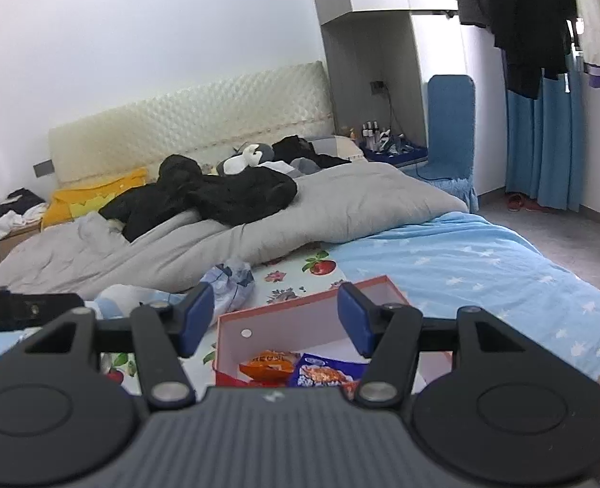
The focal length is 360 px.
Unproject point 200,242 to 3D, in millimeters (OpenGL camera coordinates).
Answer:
(-271, 3, -941)

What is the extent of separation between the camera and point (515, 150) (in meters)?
2.048

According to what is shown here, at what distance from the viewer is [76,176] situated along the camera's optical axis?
1.855 meters

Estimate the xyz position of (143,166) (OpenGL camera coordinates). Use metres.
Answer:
(-0.930, 0.449, -1.933)

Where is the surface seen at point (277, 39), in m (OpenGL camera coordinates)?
(-0.127, 1.252, -1.920)

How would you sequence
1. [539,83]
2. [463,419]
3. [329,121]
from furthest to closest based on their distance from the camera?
[329,121], [539,83], [463,419]

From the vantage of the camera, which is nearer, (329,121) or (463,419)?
(463,419)

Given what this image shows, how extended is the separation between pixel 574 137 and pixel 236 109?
6.829ft

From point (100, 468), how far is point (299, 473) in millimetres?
28

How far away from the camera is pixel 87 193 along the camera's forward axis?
5.729 ft

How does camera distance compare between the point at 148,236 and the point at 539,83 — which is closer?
the point at 148,236

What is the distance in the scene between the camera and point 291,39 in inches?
76.22

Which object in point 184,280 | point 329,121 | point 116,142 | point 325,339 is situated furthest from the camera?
point 329,121

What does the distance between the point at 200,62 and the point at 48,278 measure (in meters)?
1.548

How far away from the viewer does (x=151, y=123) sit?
6.144 ft

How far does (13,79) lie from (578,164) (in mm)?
3663

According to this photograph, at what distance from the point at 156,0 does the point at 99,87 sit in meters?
0.656

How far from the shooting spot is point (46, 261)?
1.061 metres

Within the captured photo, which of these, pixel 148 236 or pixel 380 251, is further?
pixel 148 236

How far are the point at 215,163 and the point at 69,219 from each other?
89.9 centimetres

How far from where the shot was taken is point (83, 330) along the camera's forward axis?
7.4 centimetres

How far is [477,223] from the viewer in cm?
90.6

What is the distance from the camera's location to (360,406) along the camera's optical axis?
0.190 ft
